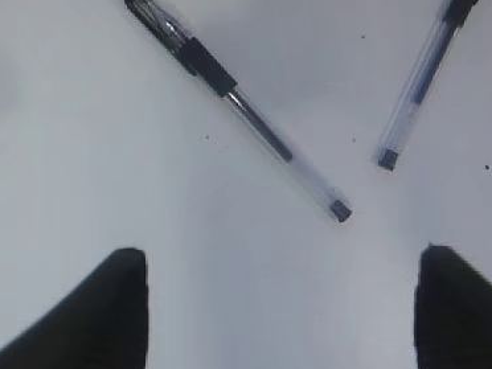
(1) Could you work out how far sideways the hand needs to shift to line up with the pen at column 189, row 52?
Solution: left 0.041 m
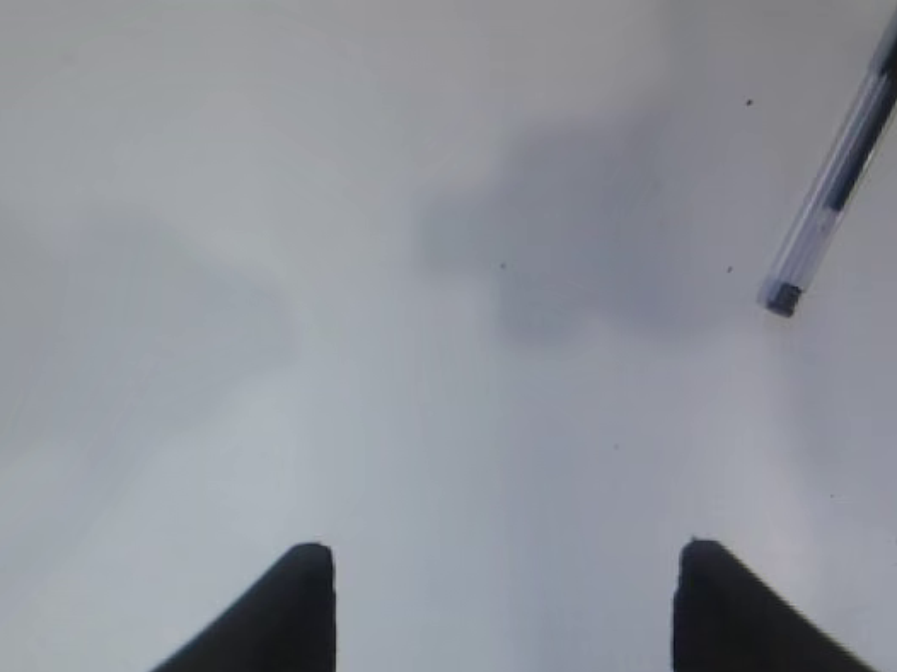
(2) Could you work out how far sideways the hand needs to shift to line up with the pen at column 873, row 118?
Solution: right 0.119 m
